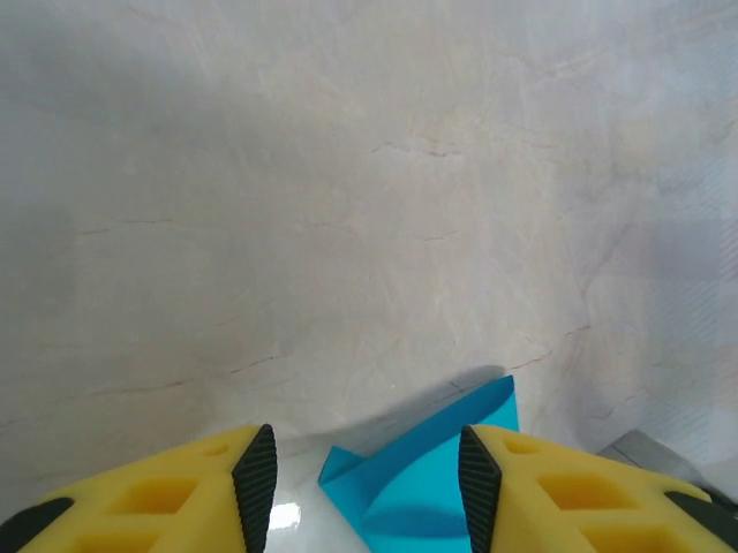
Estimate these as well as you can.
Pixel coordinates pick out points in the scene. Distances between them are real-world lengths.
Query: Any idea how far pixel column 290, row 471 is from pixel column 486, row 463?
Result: 5.7 cm
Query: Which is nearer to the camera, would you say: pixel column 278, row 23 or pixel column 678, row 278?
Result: pixel column 278, row 23
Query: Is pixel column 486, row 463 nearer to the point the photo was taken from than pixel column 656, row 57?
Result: yes
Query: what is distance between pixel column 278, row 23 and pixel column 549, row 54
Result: 13.1 cm
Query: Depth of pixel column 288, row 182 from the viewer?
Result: 11.3 cm
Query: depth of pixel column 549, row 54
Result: 18.9 cm
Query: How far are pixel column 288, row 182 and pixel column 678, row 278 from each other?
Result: 29.3 cm
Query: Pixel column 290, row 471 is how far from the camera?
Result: 11.5 cm
